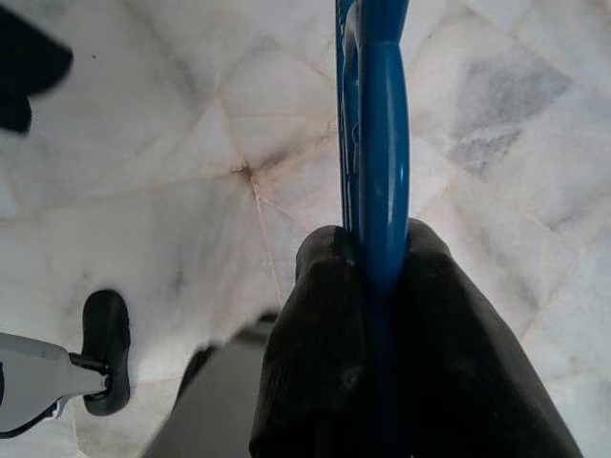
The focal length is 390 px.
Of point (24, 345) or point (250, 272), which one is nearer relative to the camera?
point (24, 345)

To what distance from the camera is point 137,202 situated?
2.117 ft

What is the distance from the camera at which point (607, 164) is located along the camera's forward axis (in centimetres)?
68.2

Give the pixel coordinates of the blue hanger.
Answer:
(377, 114)

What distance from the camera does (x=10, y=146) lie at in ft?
2.103

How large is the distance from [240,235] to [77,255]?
0.271m

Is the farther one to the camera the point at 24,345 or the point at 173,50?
the point at 173,50

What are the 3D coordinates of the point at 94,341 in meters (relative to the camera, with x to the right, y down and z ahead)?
(-0.320, 0.175, 0.581)

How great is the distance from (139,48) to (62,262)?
386 mm

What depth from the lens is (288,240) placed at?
65.0 cm

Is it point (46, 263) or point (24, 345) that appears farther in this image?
point (46, 263)

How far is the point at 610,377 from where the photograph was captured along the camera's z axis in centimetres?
67.0

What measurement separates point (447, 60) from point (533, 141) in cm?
20.9

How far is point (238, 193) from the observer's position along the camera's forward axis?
651 millimetres

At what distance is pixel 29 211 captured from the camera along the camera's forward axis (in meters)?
0.638

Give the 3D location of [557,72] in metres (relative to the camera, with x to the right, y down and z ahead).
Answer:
(0.449, -0.275, 0.685)

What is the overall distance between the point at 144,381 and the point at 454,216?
59.2 cm

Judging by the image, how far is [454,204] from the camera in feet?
2.187
